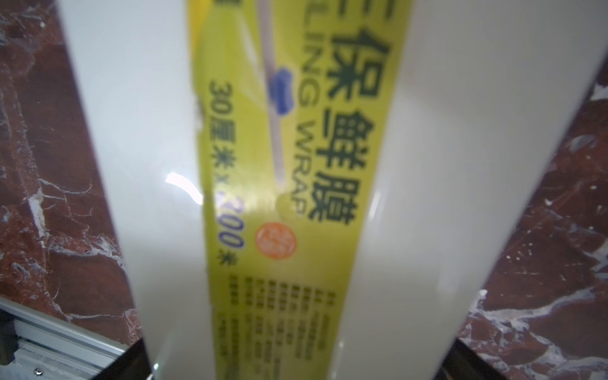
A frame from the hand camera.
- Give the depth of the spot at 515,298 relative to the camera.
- 14.6 cm
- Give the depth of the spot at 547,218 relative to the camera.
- 12.6 cm
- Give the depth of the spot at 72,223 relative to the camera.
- 16.9 cm
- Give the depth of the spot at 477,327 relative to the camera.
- 15.8 cm
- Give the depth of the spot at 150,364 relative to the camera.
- 6.8 cm
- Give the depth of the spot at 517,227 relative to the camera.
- 13.0 cm
